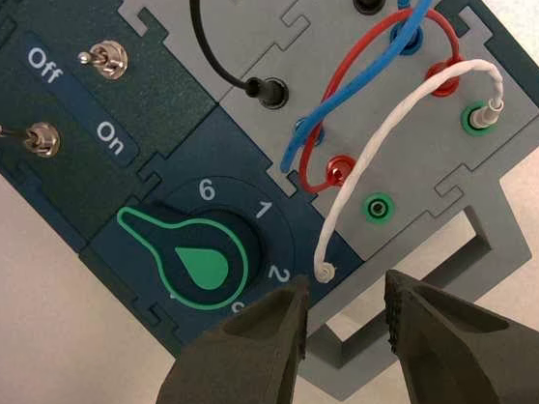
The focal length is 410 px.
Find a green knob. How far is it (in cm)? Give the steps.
Location: (198, 263)
Edge pixels: (156, 270), (235, 214)
Span in the image = √((235 - 156)² + (270 - 214)²) = 97 px
Real span ≈ 4.2 cm
Distance = focal length · real span / span in the image = 410 · 4.2 / 97 = 17.8 cm
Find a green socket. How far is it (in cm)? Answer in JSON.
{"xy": [468, 125], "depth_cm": 17.4}
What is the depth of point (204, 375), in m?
0.07
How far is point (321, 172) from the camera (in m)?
0.19
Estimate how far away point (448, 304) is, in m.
0.10
